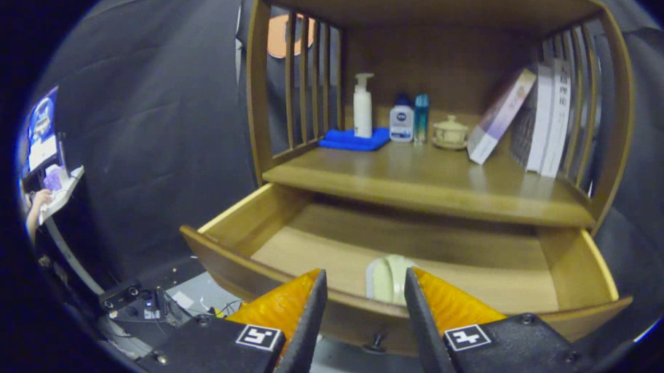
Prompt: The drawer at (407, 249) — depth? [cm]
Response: 35.2 cm.

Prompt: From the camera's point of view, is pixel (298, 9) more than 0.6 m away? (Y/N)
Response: N.

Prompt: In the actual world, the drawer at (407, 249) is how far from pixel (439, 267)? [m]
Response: 0.066 m.

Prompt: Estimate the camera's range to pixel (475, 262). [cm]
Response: 29.8 cm.

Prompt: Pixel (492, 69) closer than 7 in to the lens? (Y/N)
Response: N.

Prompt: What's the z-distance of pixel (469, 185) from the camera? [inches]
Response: 12.0 in.

